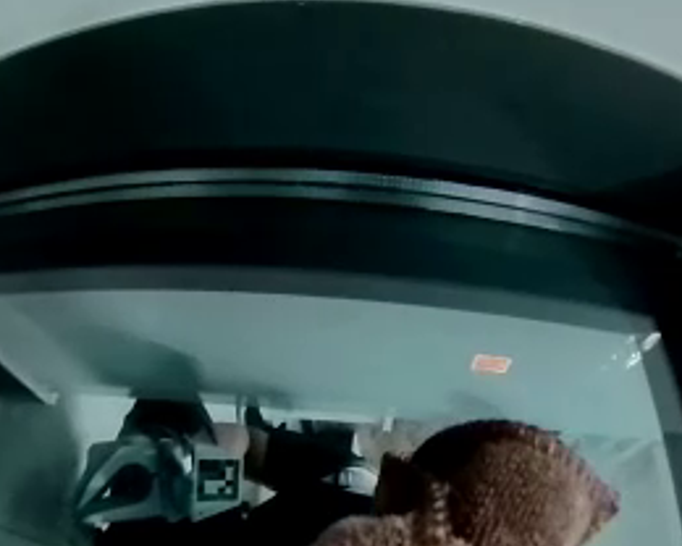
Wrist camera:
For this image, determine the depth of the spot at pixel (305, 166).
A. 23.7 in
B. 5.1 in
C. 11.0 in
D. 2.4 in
C

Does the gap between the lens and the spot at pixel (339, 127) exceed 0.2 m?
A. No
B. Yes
B

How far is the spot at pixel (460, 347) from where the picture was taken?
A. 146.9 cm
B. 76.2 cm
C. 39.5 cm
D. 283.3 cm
C

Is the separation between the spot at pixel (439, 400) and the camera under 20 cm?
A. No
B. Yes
A

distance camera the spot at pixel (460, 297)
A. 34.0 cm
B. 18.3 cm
A

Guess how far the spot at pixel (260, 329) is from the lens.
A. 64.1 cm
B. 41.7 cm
B

